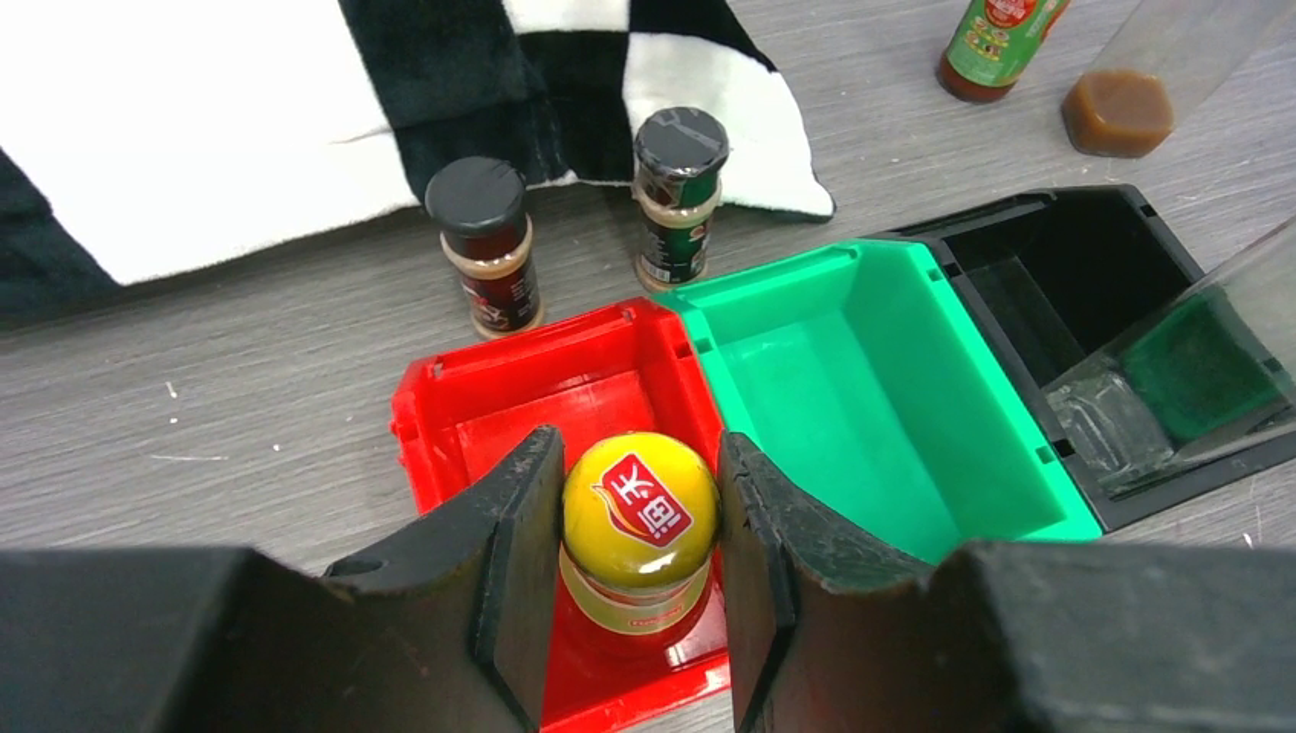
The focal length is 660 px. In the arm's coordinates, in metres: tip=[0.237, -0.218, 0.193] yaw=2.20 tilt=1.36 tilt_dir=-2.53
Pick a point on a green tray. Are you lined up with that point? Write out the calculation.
Green tray: at (856, 377)
Where the gripper would land if it went straight down: (636, 449)
Offset right in the image ≈ 0.127 m
Offset up in the image ≈ 0.109 m
Image right, in the arm's axes = (cos(yaw), sin(yaw)) = (cos(2.20), sin(2.20)) = (-0.589, 0.808)
Image up, in the arm's axes = (-sin(yaw), cos(yaw)) = (-0.808, -0.589)
Move = offset right · image right + offset up · image up = 0.127 · (-0.589, 0.808) + 0.109 · (-0.808, -0.589) = (-0.163, 0.038) m
New position = tip + move = (0.237, -0.218) + (-0.163, 0.038) = (0.074, -0.180) m
Distance to move = √((-0.163)² + 0.038²) = 0.167 m
Lined up (within 0.02 m)? 0.167 ≥ 0.02, so no
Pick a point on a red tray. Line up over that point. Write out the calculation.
Red tray: at (596, 374)
Where the gripper would land if it went straight down: (636, 449)
Offset right in the image ≈ -0.013 m
Offset up in the image ≈ 0.105 m
Image right, in the arm's axes = (cos(yaw), sin(yaw)) = (cos(2.20), sin(2.20)) = (-0.589, 0.808)
Image up, in the arm's axes = (-sin(yaw), cos(yaw)) = (-0.808, -0.589)
Move = offset right · image right + offset up · image up = -0.013 · (-0.589, 0.808) + 0.105 · (-0.808, -0.589) = (-0.077, -0.072) m
New position = tip + move = (0.237, -0.218) + (-0.077, -0.072) = (0.160, -0.290) m
Distance to move = √((-0.077)² + (-0.072)²) = 0.105 m
Lined up to begin with (within 0.02 m)? 0.105 ≥ 0.02, so no
